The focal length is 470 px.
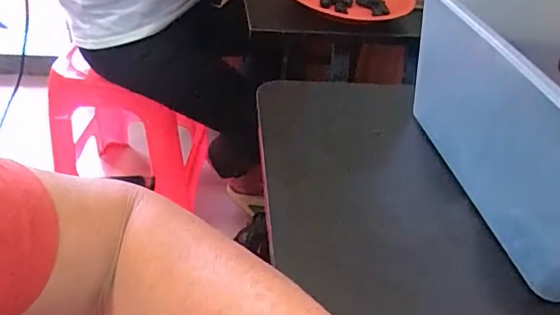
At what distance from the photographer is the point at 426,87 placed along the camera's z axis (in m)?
0.475

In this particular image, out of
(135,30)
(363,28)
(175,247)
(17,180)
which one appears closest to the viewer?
(17,180)

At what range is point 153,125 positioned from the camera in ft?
3.996

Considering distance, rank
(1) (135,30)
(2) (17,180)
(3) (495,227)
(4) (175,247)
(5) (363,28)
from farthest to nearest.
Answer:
(1) (135,30) > (5) (363,28) > (3) (495,227) > (4) (175,247) > (2) (17,180)

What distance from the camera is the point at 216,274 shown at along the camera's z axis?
0.863 feet

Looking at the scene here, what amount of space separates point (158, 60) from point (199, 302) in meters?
0.805

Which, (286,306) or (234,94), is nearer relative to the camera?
(286,306)

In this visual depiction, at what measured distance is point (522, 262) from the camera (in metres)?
0.345

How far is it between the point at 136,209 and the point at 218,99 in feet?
2.401

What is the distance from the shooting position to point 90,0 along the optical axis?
0.883m

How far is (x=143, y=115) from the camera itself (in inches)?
46.31

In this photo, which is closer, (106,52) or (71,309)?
(71,309)

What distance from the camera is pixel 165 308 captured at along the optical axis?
0.252 metres

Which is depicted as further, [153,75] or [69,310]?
[153,75]

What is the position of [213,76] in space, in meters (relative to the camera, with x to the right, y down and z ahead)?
(-0.141, -0.172, 1.002)

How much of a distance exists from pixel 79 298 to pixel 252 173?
1026mm

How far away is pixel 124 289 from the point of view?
0.840ft

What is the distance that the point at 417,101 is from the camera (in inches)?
19.33

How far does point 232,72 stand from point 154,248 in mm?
762

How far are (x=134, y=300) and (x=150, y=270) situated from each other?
17 millimetres

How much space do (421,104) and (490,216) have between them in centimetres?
14.5

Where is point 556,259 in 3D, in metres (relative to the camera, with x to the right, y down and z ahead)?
(0.187, 0.069, 0.314)

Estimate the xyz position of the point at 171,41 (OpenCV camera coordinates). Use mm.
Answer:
(-223, -238, 973)
